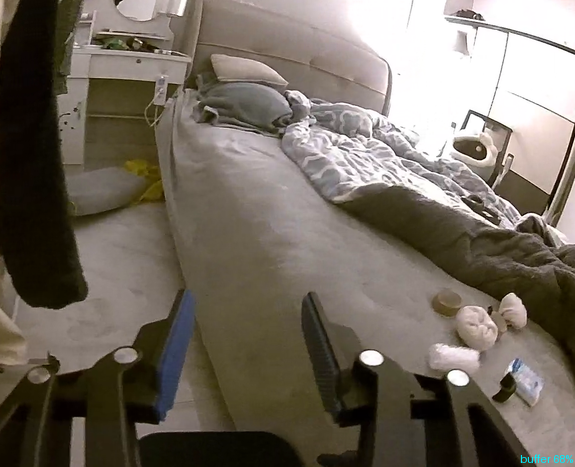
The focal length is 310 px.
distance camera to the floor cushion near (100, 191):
1.044 meters.
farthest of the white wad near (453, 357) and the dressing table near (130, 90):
The dressing table.
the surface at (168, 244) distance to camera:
1.056 meters.
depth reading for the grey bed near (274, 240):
0.507 meters.
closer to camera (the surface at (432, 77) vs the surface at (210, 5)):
The surface at (210, 5).
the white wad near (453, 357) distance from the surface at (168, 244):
0.991 meters.
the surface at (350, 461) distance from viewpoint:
0.201 meters.
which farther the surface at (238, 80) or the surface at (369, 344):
The surface at (238, 80).
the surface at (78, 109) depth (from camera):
1.083 meters.
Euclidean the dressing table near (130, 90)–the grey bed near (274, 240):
1.292 meters.
